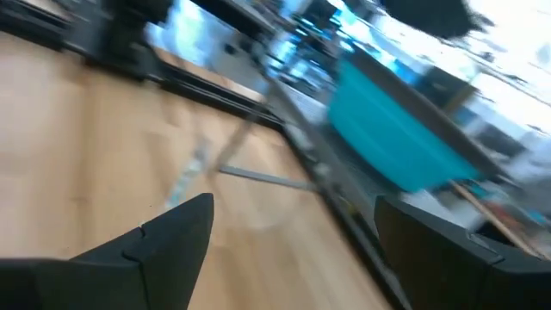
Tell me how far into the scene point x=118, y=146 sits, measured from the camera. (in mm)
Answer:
~319 millimetres
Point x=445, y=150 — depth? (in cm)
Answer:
~21.9 centimetres
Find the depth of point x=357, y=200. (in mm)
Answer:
~227 millimetres
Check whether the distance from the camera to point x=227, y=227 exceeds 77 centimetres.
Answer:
no
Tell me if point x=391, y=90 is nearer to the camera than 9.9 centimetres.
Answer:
no
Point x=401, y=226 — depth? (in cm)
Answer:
~8.7 centimetres
